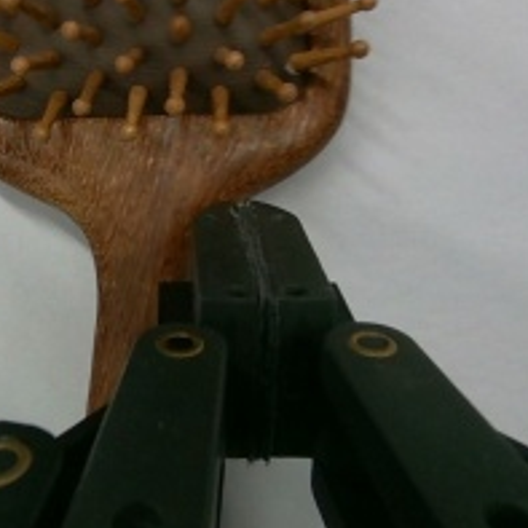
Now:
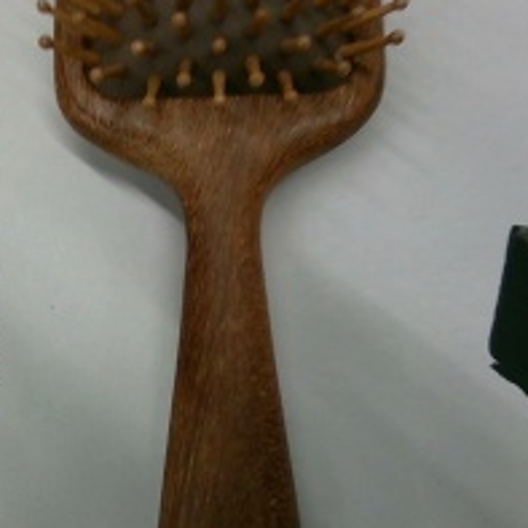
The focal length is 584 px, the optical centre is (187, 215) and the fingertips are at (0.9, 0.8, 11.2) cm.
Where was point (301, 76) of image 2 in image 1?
[242, 92]
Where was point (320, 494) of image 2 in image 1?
out of view
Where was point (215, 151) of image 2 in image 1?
[133, 187]
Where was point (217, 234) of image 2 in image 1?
[131, 293]
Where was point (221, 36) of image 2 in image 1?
[134, 46]
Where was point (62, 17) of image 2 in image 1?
out of view
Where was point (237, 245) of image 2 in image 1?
[155, 307]
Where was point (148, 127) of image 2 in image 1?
[52, 155]
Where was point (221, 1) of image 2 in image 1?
[129, 2]
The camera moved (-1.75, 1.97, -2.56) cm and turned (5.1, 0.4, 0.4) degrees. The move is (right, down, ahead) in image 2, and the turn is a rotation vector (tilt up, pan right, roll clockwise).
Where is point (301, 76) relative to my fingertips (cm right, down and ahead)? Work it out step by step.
Same point in image 1: (242, 92)
Lens distortion: small
With the camera's turn undone = (242, 92) rotated by (-5.1, -0.4, -0.4) degrees = (236, 145)
Disparity in y = 145 − 76 = 69 px
Pixels from centre = 145 − 215 = -70 px
Depth = (focal length × move down − pixels from centre × move ahead) / disparity = (584 × 1.97 − (-70) × (-2.56)) / 69 = (1150.48 − 179.2) / 69 = 971.28 / 69 = 14.1 cm
Right of the camera = (x − centre x) × depth / focal length = (301 − 187) × 14.1 / 584 = 2.8 cm
Down from the camera = (y − centre y) × depth / focal length = (76 − 215) × 14.1 / 584 = -3.4 cm
Offset = (right, down, depth) − fingertips = (2.8, -3.4, 14.1) − (0.9, 0.8, 11.2) = (1.9, -4.2, 2.9) cm
Is that point where the fingertips would close? no
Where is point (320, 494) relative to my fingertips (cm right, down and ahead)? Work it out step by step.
Same point in image 1: out of view, so can't triangulate
Depth by eye ≈ 13.1 cm
Right of the camera = (x − centre x) × depth / focal length = (320 − 187) × 13.1 / 584 = 3.0 cm
Down from the camera = (y − centre y) × depth / focal length = (494 − 215) × 13.1 / 584 = 6.3 cm
Offset = (right, down, depth) − fingertips = (3.0, 6.3, 13.1) − (0.9, 0.8, 11.2) = (2.1, 5.5, 1.9) cm
Is that point where the fingertips would close? no
